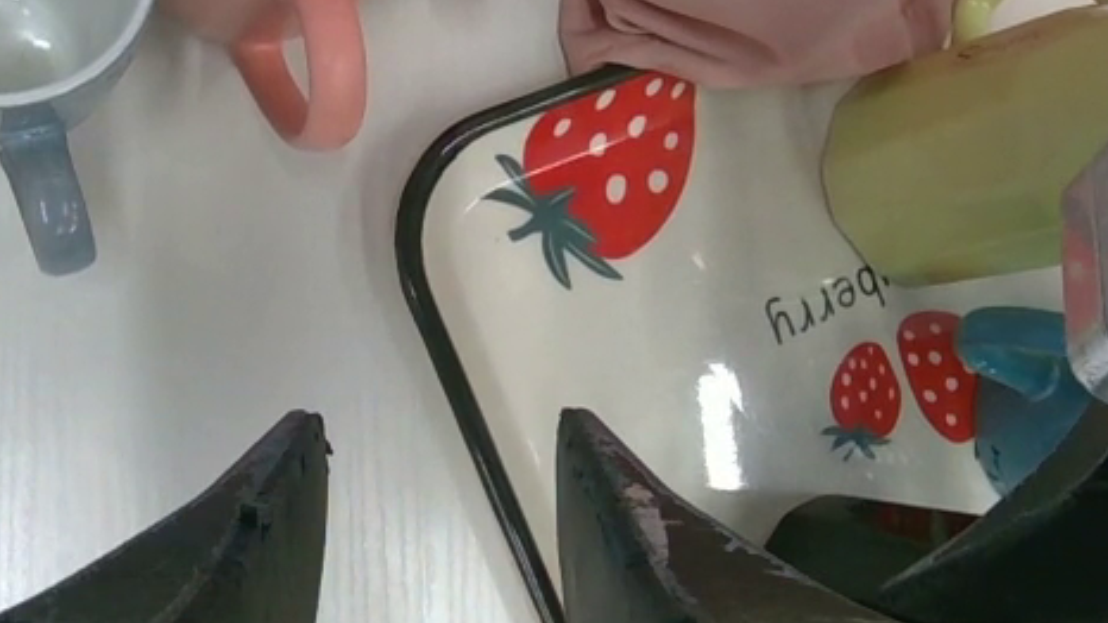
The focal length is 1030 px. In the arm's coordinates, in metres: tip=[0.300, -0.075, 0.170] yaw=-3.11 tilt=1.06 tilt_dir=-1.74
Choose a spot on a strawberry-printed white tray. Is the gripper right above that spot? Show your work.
Strawberry-printed white tray: pixel (640, 286)
Where the gripper would land: (263, 440)
Offset right in the picture ≈ 0.124 m
Offset up in the picture ≈ 0.051 m
Picture right, in the arm's axes = (cos(yaw), sin(yaw)) = (cos(-3.11), sin(-3.11)) = (-1.000, -0.032)
Picture up, in the arm's axes = (-sin(yaw), cos(yaw)) = (0.032, -1.000)
Move = offset right · picture right + offset up · picture up = 0.124 · (-1.000, -0.032) + 0.051 · (0.032, -1.000) = (-0.122, -0.055) m
Goal = tip + move = (0.300, -0.075) + (-0.122, -0.055) = (0.178, -0.130) m
Distance to move = √((-0.122)² + (-0.055)²) = 0.134 m
Lined up (within 0.02 m)? 0.134 ≥ 0.02, so no
